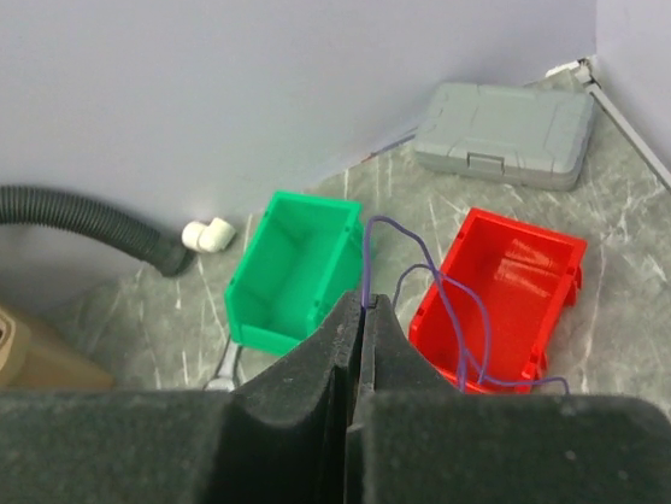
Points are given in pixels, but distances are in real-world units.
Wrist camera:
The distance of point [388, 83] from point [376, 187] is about 13.3 centimeters.
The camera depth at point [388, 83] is 63.9 centimeters.
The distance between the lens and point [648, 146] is 60.3 centimeters.
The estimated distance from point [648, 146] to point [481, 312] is 30.6 centimeters.
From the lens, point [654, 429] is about 3.0 centimeters away.
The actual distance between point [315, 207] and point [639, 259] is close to 35.7 centimeters.
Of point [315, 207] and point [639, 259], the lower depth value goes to point [639, 259].
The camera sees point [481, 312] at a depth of 54.5 centimeters.
